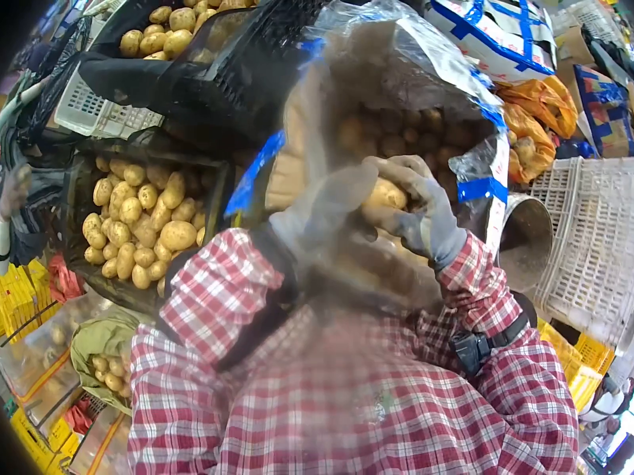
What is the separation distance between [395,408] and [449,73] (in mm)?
466

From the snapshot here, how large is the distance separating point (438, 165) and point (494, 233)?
10.55 inches

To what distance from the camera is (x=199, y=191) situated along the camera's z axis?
1.898 ft

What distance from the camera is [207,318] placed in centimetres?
22.5

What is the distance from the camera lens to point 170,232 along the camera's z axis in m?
0.51

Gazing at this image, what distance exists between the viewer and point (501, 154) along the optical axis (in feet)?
1.12

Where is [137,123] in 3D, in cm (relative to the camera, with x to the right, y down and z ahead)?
(-54.9, -34.4, 52.8)

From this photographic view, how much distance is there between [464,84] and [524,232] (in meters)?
0.52

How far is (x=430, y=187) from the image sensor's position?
238 mm

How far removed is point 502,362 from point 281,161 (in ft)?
1.22

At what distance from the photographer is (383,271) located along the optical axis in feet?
1.21

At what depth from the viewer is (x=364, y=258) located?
363 mm

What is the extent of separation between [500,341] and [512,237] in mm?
563

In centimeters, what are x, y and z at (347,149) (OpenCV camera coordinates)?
(7.8, -23.3, 61.0)

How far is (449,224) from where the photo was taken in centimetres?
24.3

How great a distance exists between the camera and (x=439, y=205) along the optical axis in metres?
0.24

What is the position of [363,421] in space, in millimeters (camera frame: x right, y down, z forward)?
(39, 170, 174)
